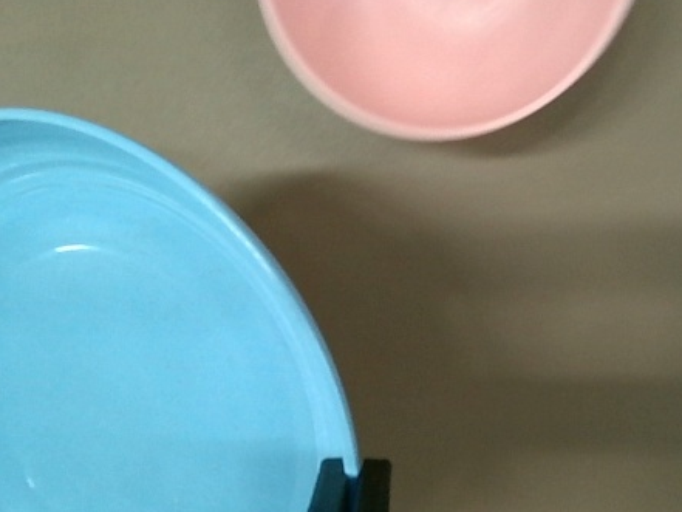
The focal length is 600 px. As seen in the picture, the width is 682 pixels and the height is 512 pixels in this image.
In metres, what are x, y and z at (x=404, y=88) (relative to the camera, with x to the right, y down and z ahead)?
(0.026, -0.067, 0.242)

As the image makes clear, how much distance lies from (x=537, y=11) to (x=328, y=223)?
0.127m

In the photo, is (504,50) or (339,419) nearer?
(339,419)

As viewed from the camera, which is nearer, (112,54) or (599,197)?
(599,197)

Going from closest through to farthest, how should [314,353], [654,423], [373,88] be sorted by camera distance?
[314,353] → [373,88] → [654,423]

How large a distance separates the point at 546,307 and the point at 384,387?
0.087 meters

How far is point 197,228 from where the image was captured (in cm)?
15.9

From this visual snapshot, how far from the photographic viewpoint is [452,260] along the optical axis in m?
0.272

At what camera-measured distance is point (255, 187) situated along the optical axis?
0.957 feet

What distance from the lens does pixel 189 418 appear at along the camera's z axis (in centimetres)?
17.5

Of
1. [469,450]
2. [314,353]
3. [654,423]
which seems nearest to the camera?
[314,353]

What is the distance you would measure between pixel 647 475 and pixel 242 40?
27.5 cm

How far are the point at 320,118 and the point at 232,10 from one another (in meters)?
0.063

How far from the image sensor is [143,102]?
30.0cm

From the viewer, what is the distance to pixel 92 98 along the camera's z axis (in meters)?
0.308

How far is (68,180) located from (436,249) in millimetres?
159

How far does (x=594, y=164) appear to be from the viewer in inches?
9.82

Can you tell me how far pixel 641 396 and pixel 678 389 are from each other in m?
0.016

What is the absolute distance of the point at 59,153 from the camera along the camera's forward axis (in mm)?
161

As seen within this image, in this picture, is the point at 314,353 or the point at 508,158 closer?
the point at 314,353

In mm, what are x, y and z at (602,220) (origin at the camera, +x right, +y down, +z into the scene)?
(114, -16, 251)

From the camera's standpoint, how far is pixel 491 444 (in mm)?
279

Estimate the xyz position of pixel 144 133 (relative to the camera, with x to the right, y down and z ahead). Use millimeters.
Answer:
(-95, -59, 303)
